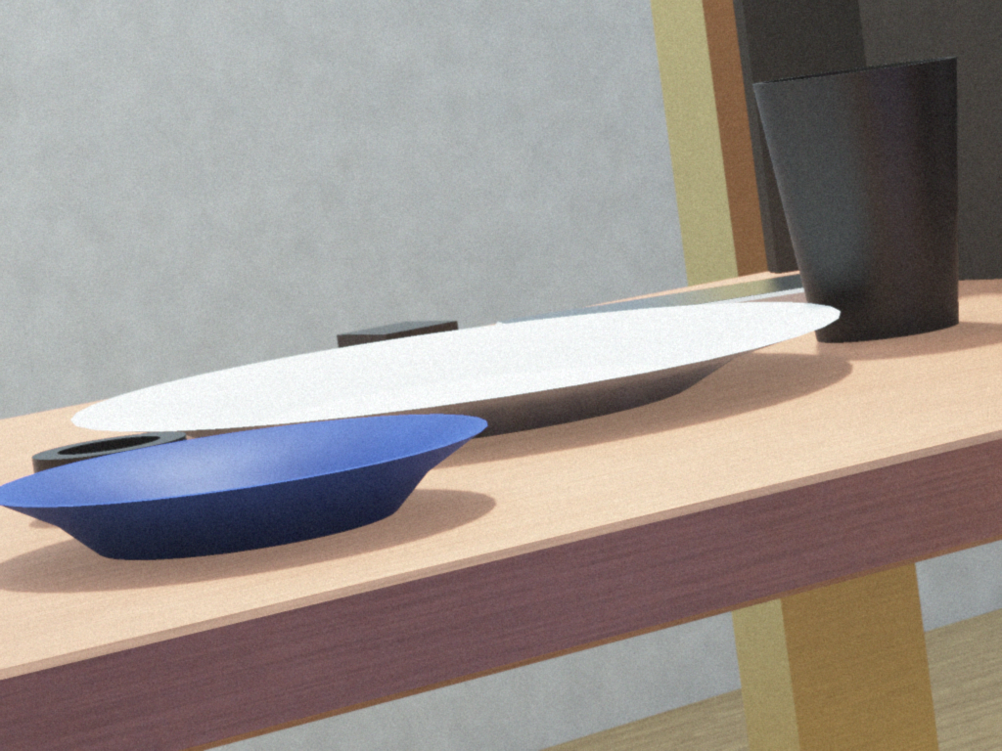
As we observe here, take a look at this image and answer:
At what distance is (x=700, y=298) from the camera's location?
1367mm

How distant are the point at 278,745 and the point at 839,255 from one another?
3.623 metres

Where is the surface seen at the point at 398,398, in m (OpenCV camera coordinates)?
(-0.037, 0.008, 1.171)

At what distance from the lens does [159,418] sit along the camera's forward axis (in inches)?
44.77

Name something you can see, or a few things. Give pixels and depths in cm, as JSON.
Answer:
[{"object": "cup", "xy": [871, 193], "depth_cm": 116.9}]

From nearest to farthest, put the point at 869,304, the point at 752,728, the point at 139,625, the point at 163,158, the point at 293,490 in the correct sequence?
the point at 139,625 → the point at 293,490 → the point at 869,304 → the point at 752,728 → the point at 163,158

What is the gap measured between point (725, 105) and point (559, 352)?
1338 millimetres

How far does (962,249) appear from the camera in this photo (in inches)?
54.05

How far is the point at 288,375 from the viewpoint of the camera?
47.99 inches

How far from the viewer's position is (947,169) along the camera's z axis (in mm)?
1182

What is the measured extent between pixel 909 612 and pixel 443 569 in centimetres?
187.2

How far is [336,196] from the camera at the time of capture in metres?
4.796

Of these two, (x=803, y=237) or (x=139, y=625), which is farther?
(x=803, y=237)

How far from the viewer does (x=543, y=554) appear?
0.814m

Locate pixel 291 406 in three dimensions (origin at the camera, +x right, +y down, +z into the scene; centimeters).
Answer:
(-7.6, 1.1, 118.2)

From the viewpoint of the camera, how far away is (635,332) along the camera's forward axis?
1.210 meters

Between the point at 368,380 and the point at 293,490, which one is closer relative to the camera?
the point at 293,490

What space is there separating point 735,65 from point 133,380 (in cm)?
218.1
